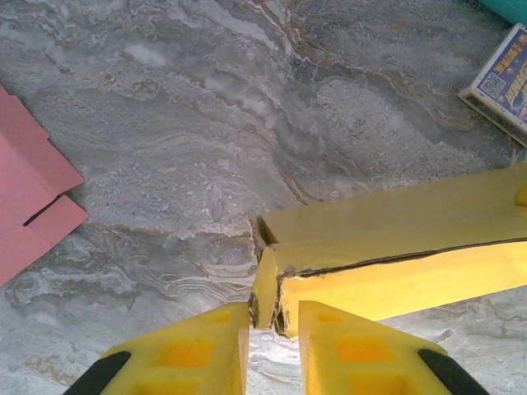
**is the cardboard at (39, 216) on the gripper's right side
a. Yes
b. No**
b.

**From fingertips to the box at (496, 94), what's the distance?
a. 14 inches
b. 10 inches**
b.

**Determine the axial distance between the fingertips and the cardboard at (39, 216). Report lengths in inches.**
5 inches

